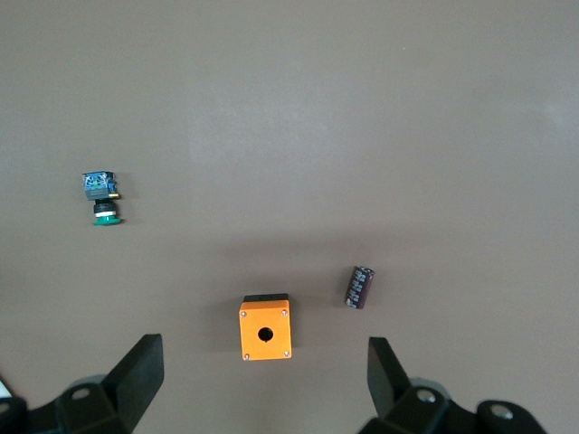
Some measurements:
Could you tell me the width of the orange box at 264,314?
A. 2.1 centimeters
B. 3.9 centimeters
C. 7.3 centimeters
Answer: C
